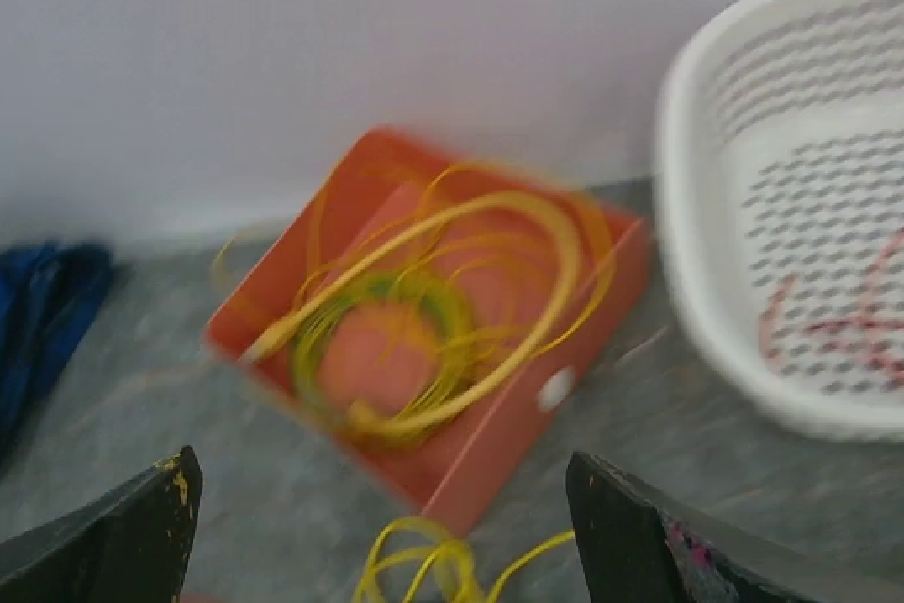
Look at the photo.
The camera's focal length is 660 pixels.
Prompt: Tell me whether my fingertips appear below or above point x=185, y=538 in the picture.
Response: Above.

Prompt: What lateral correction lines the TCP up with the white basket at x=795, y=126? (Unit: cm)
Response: Right: 23.6 centimetres.

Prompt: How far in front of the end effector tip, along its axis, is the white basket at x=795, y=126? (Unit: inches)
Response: About 10.6 inches.

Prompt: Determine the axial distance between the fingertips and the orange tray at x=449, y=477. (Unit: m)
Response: About 0.082 metres.

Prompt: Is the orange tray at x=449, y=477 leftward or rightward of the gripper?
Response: Right.

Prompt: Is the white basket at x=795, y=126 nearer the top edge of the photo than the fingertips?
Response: Yes.

